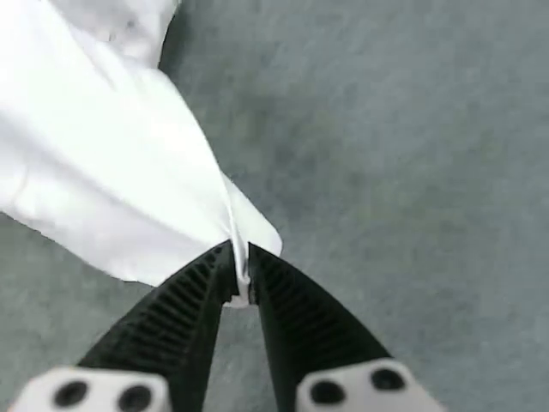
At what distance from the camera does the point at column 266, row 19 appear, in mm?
241

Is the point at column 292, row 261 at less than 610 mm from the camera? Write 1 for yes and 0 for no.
1

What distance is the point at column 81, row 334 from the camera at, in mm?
249

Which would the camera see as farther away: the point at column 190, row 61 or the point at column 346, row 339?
point at column 190, row 61

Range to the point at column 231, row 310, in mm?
260

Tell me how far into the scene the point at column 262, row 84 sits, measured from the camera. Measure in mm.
246

